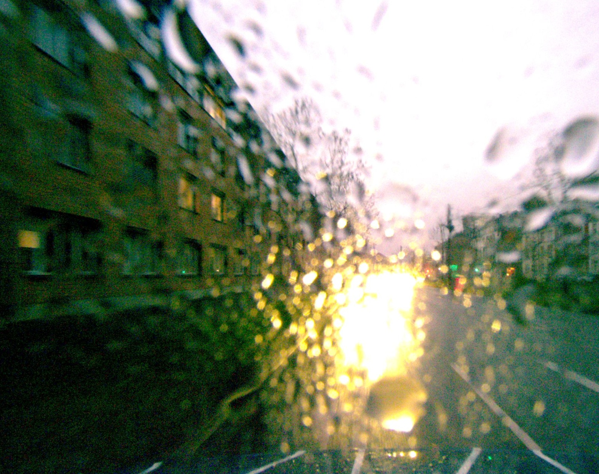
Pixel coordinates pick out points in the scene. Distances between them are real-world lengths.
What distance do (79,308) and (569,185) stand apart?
63.7 feet

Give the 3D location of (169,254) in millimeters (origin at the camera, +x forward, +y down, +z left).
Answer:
(17882, 938, 5999)

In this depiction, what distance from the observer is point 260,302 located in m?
18.1

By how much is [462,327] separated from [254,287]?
21.4 metres

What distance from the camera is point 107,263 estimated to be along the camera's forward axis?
14030 mm

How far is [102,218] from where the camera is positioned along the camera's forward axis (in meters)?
14.0

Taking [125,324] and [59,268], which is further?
[59,268]

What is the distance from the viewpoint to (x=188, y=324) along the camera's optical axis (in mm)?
10768

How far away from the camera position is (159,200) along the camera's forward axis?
1809 centimetres

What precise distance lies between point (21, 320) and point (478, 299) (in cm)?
1973

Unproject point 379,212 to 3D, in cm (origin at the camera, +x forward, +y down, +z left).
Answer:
(2798, -200, -682)

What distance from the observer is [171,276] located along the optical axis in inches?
715

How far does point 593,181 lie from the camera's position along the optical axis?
12.5 m

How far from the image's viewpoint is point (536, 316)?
415 inches

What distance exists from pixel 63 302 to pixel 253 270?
56.5 feet

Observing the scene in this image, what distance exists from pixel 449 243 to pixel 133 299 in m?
33.4

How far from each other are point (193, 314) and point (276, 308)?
331 centimetres

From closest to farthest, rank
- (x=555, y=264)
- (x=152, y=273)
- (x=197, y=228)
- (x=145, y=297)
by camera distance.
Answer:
(x=145, y=297), (x=152, y=273), (x=197, y=228), (x=555, y=264)

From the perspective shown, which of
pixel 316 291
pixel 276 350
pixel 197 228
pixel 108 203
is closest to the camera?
pixel 276 350

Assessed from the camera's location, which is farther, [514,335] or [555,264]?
[555,264]

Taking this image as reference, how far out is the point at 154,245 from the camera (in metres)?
17.4

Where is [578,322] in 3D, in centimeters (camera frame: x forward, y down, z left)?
(914, 262, -880)

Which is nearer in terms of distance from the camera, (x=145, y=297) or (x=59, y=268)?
(x=59, y=268)
